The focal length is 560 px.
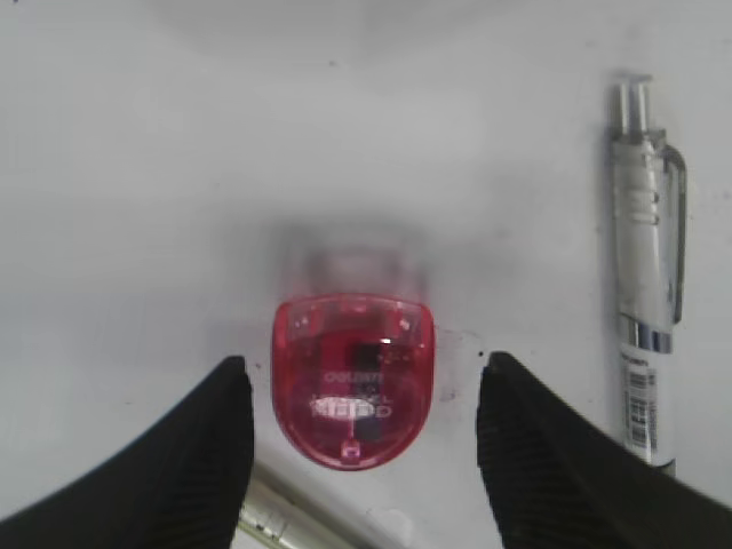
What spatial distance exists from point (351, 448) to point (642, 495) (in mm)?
72

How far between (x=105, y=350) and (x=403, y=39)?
0.10 meters

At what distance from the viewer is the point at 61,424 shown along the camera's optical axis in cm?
14.6

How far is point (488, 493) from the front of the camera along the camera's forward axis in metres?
0.11

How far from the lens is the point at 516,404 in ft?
0.31

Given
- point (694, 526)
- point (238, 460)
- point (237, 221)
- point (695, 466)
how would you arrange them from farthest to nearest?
1. point (695, 466)
2. point (237, 221)
3. point (238, 460)
4. point (694, 526)

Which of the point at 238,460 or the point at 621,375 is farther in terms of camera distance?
the point at 621,375

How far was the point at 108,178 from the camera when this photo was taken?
124mm

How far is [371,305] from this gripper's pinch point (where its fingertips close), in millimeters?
14

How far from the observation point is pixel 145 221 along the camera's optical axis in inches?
5.03

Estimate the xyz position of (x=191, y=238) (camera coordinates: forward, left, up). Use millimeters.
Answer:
(129, 41, 3)

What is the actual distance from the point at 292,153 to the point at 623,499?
0.292 feet

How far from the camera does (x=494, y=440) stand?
10.6 cm

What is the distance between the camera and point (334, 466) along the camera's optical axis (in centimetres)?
13.0

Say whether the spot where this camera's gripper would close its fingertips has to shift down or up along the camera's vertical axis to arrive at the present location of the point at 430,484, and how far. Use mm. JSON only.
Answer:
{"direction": "down", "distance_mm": 39}

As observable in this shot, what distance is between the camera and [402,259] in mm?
132

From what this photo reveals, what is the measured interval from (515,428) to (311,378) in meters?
0.05

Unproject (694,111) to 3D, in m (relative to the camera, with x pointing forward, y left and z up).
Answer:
(0.122, -0.070, 0.031)

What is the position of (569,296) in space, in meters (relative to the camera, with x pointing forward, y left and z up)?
(0.137, -0.049, -0.011)

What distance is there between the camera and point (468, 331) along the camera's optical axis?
0.458ft

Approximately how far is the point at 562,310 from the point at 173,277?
0.09 m

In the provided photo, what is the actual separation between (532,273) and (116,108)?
100mm

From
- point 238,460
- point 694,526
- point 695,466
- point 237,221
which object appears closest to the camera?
point 694,526

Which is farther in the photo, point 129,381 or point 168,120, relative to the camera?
point 129,381

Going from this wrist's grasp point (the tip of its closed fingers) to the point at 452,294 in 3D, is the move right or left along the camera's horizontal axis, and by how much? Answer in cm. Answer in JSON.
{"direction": "right", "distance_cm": 2.2}

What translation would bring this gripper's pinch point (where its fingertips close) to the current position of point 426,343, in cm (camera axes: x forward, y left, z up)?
(0.3, -1.4, 0.5)
